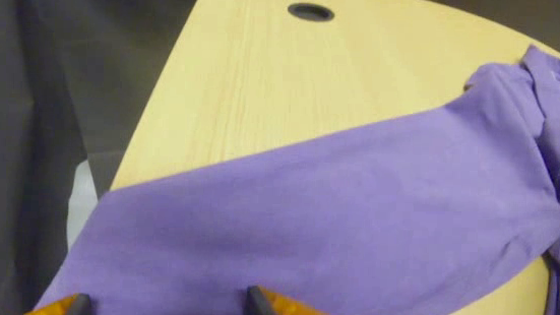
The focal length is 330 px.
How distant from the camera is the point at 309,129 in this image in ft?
0.80

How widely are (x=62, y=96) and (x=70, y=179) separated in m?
0.31

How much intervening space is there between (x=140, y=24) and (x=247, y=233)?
2.086 ft

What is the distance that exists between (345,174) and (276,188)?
0.157 ft

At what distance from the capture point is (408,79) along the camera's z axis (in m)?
0.31

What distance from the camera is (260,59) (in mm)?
303

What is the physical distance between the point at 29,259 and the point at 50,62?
59.4 centimetres

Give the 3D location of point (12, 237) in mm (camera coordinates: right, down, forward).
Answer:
(-599, 218, 540)

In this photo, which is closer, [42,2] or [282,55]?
[282,55]

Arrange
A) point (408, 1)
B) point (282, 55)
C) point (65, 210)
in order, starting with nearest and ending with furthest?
1. point (282, 55)
2. point (408, 1)
3. point (65, 210)

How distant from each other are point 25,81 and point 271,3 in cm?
58.4

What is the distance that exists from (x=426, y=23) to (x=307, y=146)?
369 mm

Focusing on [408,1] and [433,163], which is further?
[408,1]

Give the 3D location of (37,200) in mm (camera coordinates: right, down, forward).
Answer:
(-606, 128, 649)

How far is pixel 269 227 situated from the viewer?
0.586 feet

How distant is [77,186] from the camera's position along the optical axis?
89.0cm

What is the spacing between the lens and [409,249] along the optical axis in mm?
182

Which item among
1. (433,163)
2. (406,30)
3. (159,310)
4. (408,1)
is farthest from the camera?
(408,1)

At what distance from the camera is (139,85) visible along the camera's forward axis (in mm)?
735

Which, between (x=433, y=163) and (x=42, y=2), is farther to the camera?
(x=42, y=2)

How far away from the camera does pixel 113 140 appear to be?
871 mm

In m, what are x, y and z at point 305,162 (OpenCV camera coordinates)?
(0.017, 0.003, 0.213)

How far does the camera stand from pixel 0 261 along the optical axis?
1.613 ft
